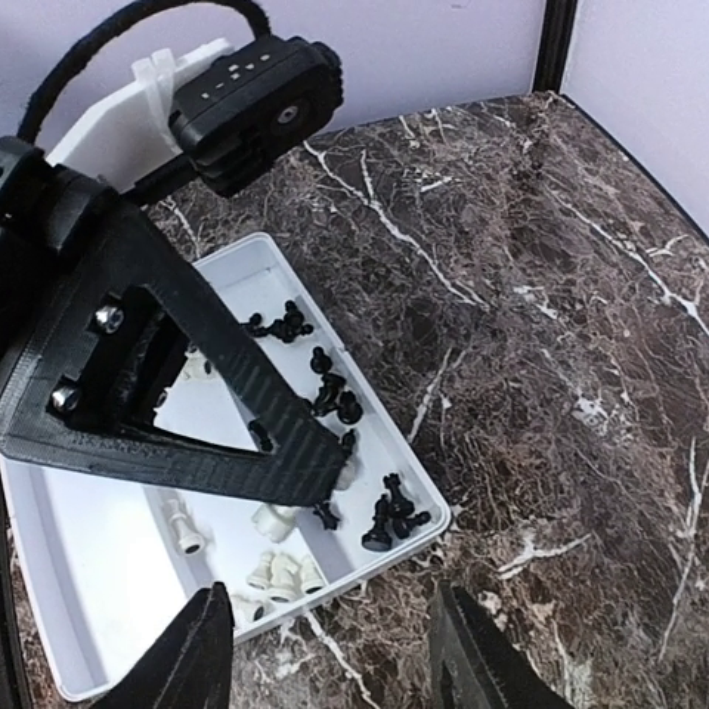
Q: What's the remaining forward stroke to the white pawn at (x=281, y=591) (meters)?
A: 0.133m
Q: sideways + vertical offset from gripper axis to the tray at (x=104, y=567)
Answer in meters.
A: Left: 0.159m; down: 0.181m
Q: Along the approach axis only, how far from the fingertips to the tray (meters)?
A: 0.153m
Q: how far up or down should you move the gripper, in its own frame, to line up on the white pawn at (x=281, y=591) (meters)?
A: Down: 0.165m
